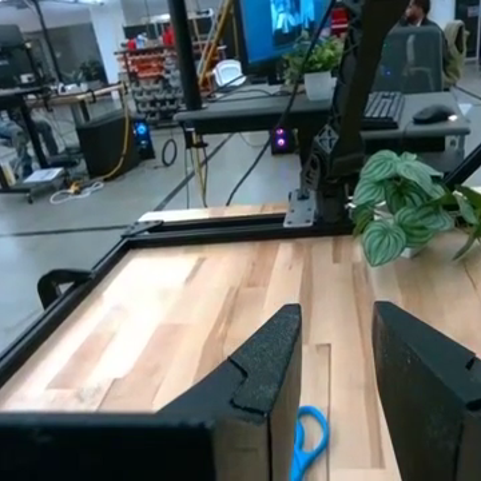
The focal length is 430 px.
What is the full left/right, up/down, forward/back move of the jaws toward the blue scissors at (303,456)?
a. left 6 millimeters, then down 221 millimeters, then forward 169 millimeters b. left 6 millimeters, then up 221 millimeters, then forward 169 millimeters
a.
